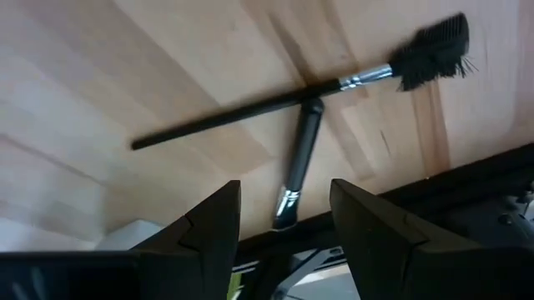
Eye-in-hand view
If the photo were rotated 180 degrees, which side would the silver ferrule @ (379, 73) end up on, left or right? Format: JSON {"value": "left"}
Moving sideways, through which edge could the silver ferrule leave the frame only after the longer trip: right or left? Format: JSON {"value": "left"}
